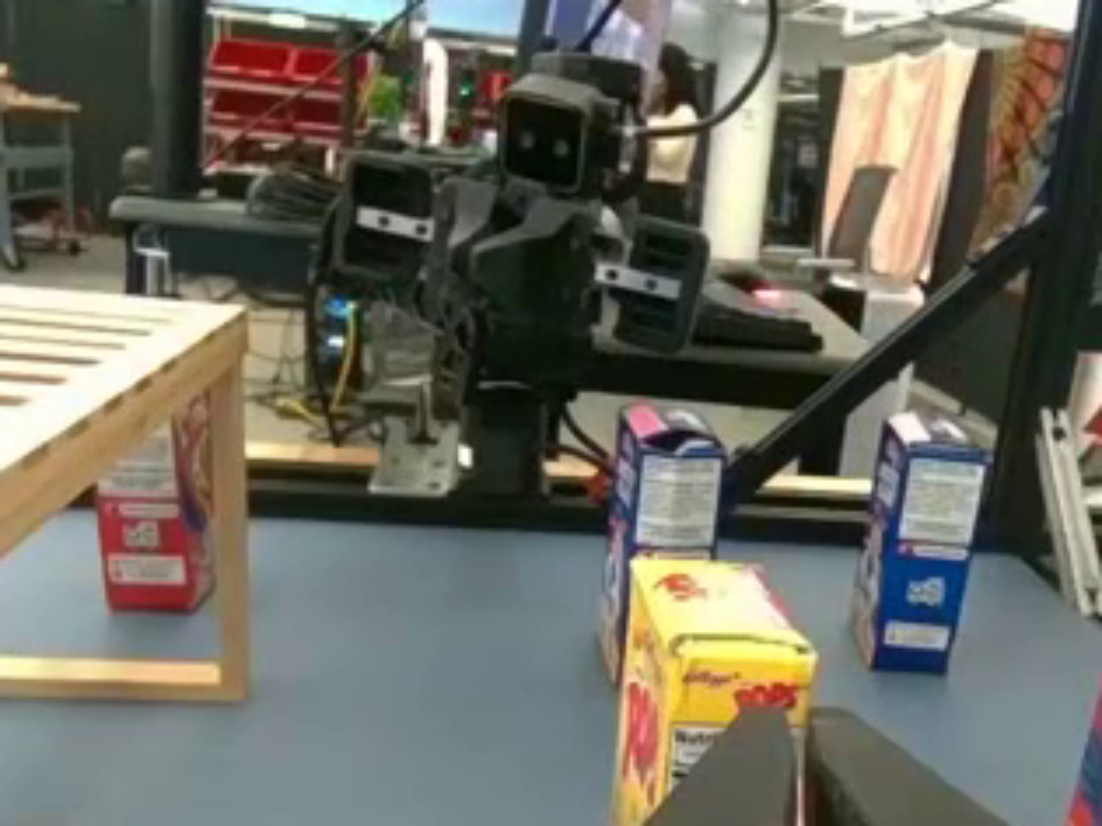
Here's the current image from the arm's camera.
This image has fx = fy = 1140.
the blue cereal box at <907, 603> longest visible dimension: 13.4cm
the blue cereal box at <907, 603> width estimate: 5.4cm
the yellow box at <722, 656> depth (from camera): 30.5cm
the blue cereal box at <907, 603> z-depth: 60.0cm
